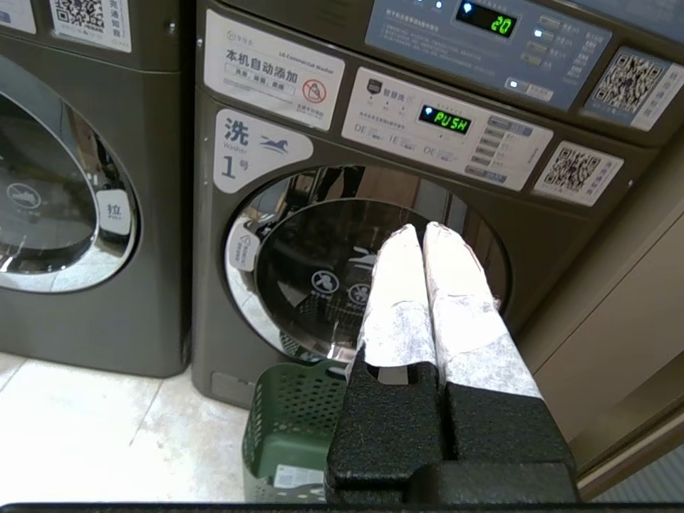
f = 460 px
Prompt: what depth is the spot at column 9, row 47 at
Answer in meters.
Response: 0.680 meters.

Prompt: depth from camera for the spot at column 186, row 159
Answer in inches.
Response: 32.4 inches.

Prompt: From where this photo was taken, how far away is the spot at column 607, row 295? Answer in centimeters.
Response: 77.8 centimeters.

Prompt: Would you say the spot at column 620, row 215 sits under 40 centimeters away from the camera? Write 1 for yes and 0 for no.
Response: 0

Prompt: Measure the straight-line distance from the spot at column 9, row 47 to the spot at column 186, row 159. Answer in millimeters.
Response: 269 millimeters.

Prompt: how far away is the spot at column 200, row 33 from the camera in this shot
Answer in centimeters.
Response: 63.2 centimeters.

